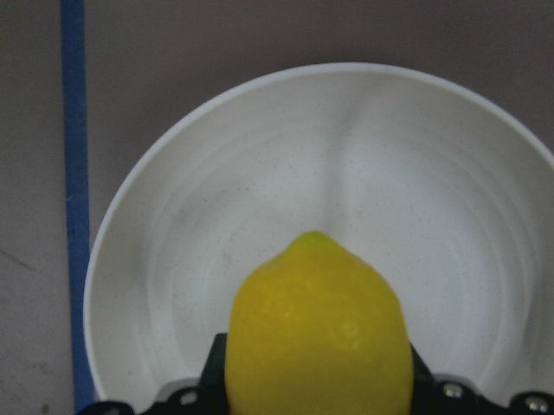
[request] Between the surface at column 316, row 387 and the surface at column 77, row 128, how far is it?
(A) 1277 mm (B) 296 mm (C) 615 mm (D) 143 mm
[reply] (D) 143 mm
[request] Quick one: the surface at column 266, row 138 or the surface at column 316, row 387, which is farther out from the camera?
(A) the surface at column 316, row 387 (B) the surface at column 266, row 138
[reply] (B) the surface at column 266, row 138
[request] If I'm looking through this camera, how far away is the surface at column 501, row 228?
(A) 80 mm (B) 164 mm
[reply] (B) 164 mm
